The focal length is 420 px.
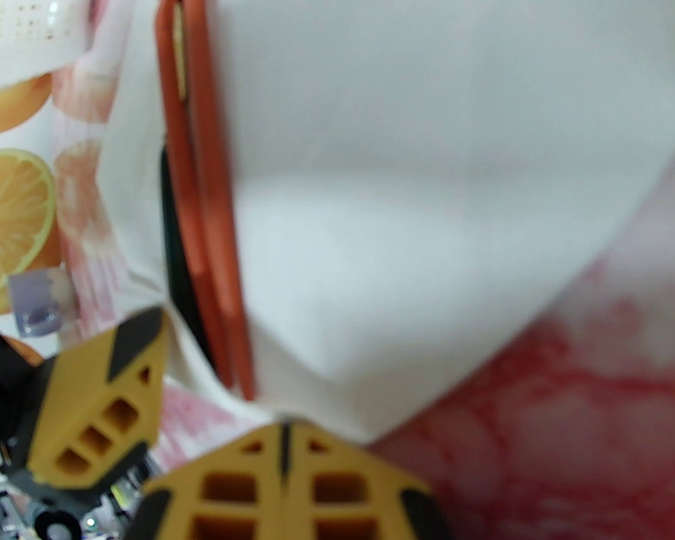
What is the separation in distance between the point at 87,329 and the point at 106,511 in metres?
1.07

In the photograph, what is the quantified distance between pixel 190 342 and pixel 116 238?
127mm

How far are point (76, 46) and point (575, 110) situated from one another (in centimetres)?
31.0

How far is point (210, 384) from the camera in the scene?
0.13 m

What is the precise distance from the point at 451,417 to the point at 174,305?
95mm

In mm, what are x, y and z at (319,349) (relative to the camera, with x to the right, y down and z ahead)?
(-4, 18, 92)

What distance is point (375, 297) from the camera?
0.250 ft

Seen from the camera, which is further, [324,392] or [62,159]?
[62,159]

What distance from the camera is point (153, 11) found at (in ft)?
0.43

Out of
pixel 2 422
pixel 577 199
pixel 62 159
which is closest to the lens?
pixel 577 199

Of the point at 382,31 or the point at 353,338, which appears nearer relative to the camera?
the point at 382,31

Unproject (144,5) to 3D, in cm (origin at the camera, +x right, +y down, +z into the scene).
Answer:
(-8.2, -11.5, 13.9)

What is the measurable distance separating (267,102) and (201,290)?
0.184 ft

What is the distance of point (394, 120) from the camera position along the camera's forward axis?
6.5 centimetres

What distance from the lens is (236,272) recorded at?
0.11m

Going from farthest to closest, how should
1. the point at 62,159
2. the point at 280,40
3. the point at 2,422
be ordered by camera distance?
the point at 62,159 → the point at 2,422 → the point at 280,40

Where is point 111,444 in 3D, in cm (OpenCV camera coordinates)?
(-6.3, 5.1, 9.8)

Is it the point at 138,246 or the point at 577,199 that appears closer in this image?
the point at 577,199

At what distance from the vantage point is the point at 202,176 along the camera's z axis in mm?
104

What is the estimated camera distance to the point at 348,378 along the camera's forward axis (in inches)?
3.42

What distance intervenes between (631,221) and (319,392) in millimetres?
76

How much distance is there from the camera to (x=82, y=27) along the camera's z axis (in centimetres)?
21.5

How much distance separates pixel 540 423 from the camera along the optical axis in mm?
56
